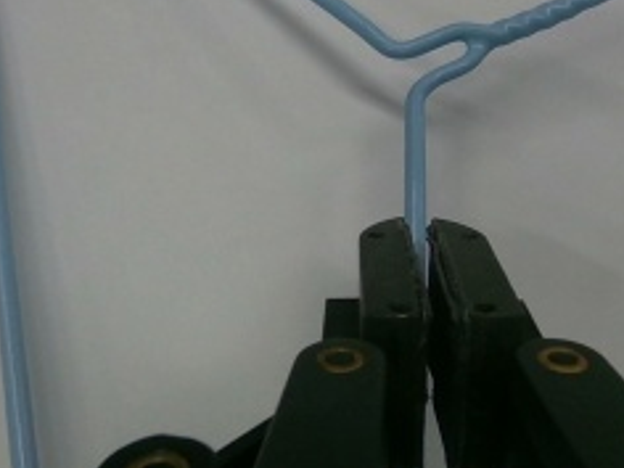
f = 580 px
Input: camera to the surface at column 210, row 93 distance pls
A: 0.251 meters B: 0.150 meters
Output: B
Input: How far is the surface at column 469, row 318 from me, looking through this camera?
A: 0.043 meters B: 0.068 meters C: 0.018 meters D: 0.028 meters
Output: B
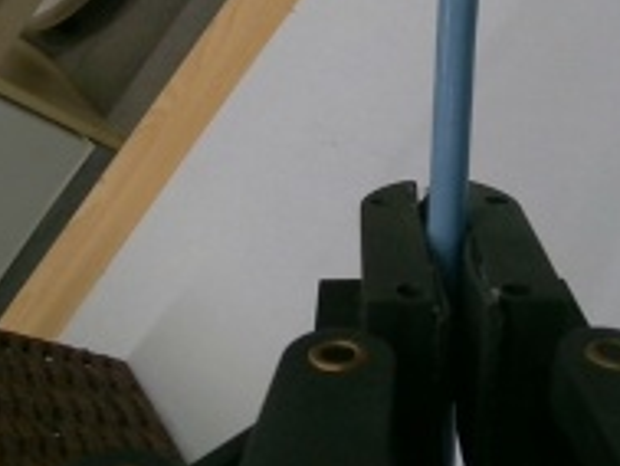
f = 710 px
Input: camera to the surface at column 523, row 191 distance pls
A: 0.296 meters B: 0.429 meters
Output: A
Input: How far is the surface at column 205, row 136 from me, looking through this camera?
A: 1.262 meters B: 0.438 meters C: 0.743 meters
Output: B
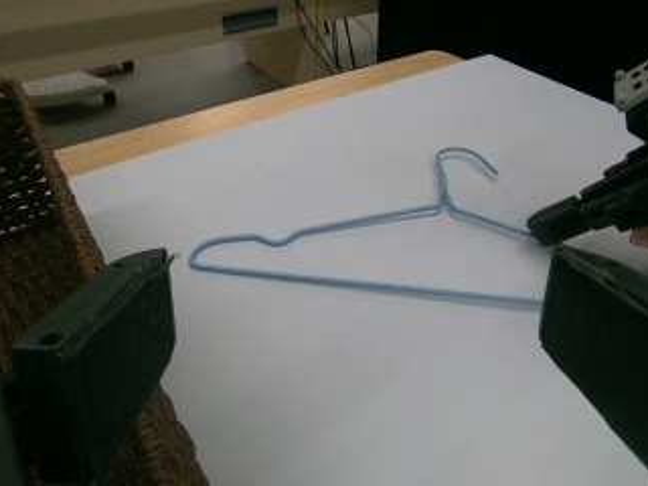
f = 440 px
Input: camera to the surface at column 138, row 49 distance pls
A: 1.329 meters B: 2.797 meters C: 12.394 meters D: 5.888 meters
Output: A
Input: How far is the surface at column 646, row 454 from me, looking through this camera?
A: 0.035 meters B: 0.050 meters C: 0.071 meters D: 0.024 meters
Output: C
